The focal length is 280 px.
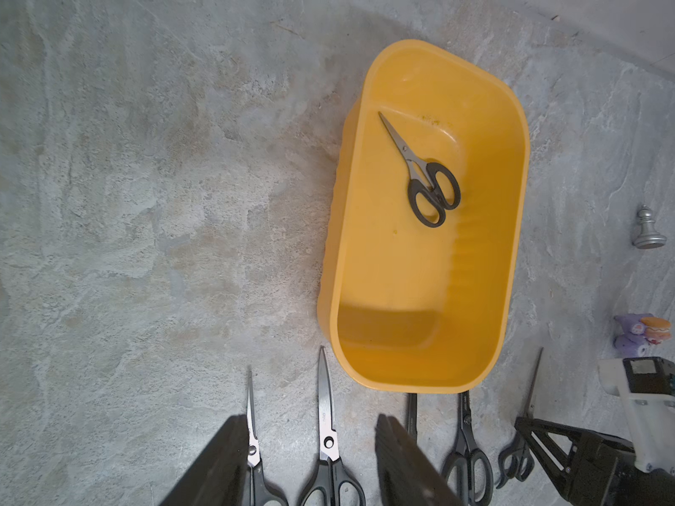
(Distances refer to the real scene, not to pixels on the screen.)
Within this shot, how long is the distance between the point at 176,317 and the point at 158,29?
20.1cm

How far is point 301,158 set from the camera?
24.6 centimetres

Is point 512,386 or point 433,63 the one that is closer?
point 433,63

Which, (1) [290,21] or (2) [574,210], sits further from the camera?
(2) [574,210]

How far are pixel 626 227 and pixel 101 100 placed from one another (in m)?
0.61

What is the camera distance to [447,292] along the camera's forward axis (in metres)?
0.30

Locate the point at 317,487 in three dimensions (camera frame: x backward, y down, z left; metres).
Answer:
(-0.248, 0.198, 0.019)

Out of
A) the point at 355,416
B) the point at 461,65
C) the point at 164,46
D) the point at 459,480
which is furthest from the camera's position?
the point at 459,480

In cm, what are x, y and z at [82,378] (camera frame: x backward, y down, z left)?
(-18.5, 8.3, 18.2)

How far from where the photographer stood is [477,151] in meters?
0.30

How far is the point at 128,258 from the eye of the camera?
19.6cm

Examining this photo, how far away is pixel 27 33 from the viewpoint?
17.4cm

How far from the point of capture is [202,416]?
0.22 meters

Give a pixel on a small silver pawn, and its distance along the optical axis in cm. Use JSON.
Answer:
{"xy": [648, 230], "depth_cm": 43.7}

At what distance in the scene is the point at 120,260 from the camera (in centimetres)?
19.4

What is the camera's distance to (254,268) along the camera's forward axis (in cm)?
23.1

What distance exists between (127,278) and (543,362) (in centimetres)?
45.4

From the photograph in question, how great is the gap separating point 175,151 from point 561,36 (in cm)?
44.6
